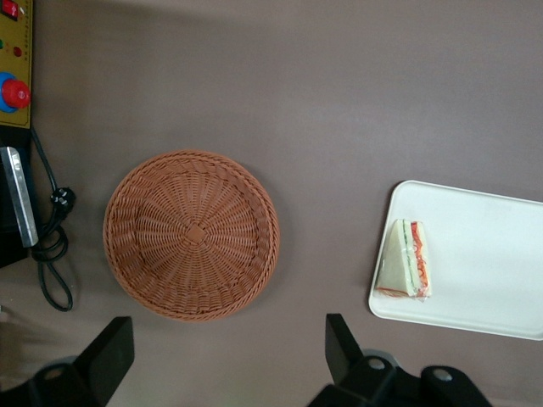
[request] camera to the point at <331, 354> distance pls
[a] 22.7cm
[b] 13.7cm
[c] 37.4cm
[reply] b
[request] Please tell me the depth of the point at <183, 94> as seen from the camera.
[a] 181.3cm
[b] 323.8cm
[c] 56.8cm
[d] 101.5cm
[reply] c
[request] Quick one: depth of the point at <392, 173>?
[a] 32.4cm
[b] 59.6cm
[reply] b
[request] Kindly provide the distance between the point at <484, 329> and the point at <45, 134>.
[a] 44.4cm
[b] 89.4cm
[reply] b
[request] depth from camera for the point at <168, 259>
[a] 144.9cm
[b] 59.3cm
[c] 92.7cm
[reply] b
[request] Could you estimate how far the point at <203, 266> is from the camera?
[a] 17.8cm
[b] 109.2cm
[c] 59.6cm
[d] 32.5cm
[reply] c
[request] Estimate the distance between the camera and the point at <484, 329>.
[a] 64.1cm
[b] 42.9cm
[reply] a
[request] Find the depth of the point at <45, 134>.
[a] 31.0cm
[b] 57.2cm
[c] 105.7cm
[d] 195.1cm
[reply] b
